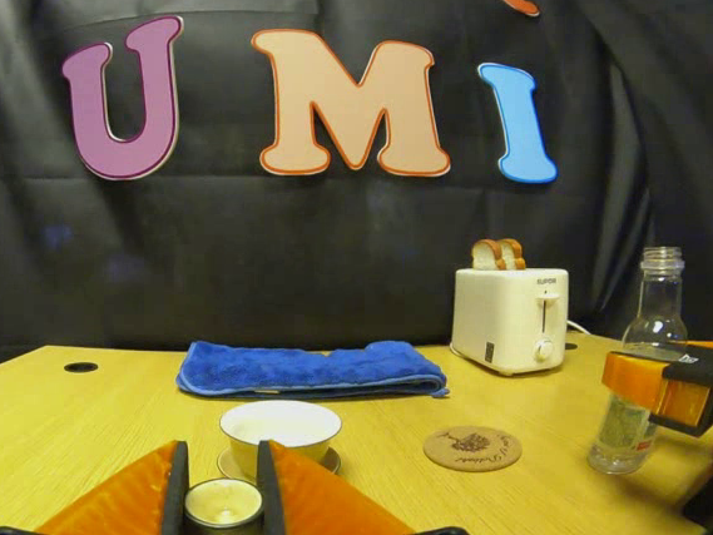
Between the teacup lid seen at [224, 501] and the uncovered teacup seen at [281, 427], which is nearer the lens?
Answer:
The teacup lid.
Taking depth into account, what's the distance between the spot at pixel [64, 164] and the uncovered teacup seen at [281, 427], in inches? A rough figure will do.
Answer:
Around 24 inches.
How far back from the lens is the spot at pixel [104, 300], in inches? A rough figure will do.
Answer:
Around 22 inches.
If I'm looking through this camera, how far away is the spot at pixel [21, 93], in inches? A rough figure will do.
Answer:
Around 19 inches.
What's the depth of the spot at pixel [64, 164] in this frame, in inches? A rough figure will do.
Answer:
Around 20 inches.
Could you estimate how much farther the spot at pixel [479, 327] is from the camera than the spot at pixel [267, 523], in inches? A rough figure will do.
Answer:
Around 20 inches.
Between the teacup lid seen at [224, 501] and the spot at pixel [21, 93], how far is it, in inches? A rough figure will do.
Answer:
Around 32 inches.
